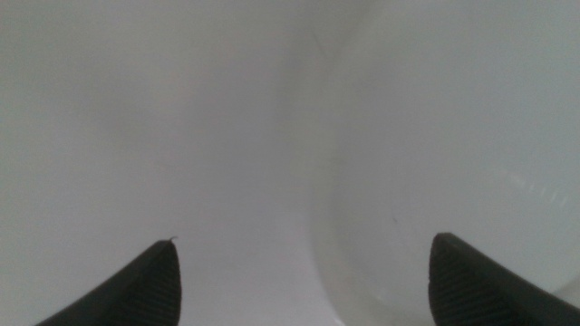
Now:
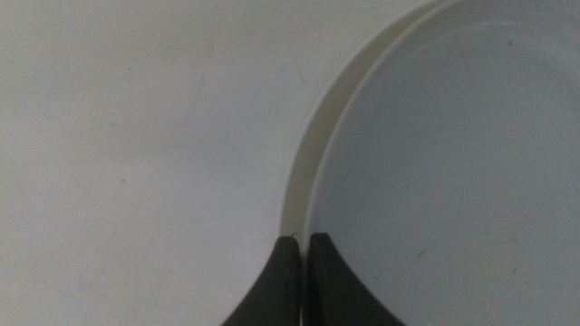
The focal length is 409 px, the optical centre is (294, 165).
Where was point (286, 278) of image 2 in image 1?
on the gripper
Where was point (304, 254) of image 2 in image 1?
on the gripper
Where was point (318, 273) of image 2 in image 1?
on the gripper
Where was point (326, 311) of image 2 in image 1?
on the gripper
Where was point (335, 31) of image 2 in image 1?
out of view
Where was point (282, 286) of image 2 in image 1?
on the gripper
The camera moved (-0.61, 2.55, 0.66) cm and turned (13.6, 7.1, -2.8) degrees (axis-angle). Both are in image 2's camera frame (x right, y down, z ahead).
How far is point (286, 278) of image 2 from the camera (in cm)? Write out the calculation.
Same point in image 1: it moves with the camera, so can't triangulate
Depth by eye ≈ 9.1 cm
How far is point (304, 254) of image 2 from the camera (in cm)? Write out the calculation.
Same point in image 1: it moves with the camera, so can't triangulate
Depth by eye ≈ 13.0 cm
